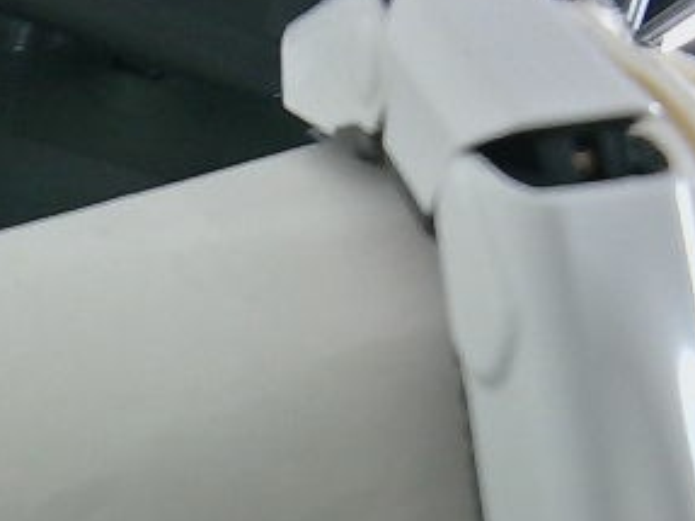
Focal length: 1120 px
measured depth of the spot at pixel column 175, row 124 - 62.0 centimetres
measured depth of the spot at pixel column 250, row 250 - 11.9 centimetres
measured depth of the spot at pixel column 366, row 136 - 12.6 centimetres
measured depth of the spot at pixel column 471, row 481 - 11.2 centimetres
